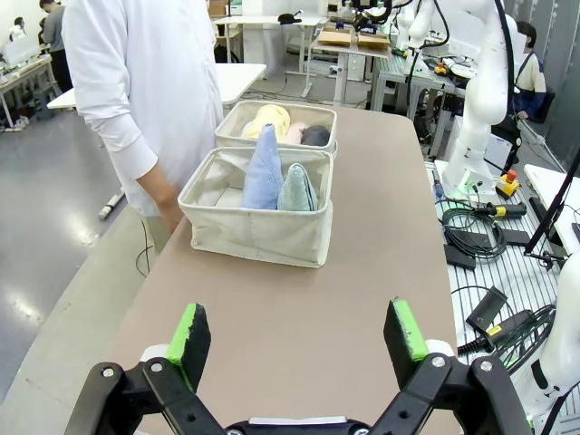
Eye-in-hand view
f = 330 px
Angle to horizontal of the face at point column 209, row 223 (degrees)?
around 82 deg
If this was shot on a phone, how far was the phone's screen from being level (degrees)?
around 48 deg
